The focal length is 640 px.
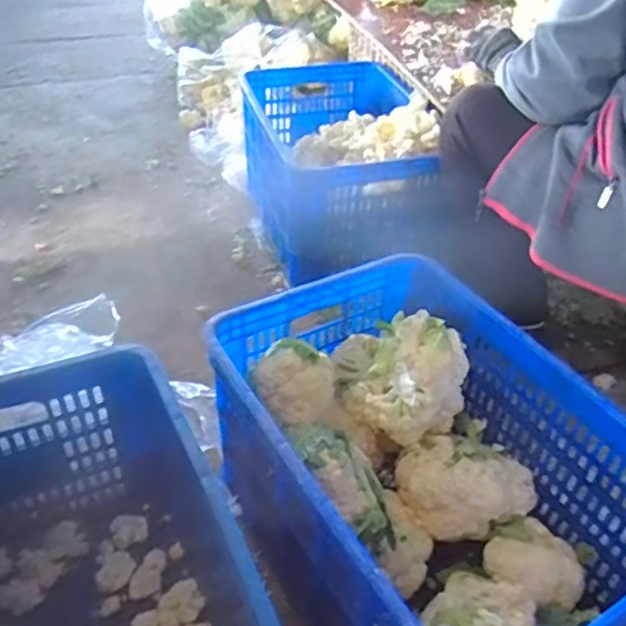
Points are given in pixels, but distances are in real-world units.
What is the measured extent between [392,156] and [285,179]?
198mm

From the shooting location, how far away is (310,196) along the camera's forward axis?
114.0 centimetres

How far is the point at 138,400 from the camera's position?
2.436 ft

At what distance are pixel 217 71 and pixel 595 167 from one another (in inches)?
46.97

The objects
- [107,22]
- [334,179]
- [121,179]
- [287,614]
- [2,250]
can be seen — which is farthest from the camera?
[107,22]

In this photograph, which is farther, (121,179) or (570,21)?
(121,179)

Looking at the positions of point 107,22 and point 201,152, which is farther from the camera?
point 107,22

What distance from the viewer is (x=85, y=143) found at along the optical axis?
5.437 feet

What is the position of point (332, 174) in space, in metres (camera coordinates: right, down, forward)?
(0.033, -0.239, 1.115)

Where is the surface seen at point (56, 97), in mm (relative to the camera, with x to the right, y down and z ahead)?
(-769, -647, 1929)

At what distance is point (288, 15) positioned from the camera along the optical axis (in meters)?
1.791

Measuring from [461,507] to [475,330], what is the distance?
227 mm

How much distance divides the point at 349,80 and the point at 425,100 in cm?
33.0

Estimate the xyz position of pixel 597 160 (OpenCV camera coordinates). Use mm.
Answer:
(366, -196, 827)

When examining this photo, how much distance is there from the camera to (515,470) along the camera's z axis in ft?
2.660

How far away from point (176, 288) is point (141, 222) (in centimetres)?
23.3

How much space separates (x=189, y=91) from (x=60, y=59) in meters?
0.670

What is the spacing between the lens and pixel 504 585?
723 millimetres

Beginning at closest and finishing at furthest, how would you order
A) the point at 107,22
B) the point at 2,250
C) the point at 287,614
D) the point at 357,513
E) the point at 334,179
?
the point at 357,513
the point at 287,614
the point at 334,179
the point at 2,250
the point at 107,22

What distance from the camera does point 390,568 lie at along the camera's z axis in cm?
74.7

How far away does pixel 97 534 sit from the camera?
826mm

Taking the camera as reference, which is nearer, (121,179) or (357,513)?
(357,513)

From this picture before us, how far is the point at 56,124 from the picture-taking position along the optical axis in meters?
1.787
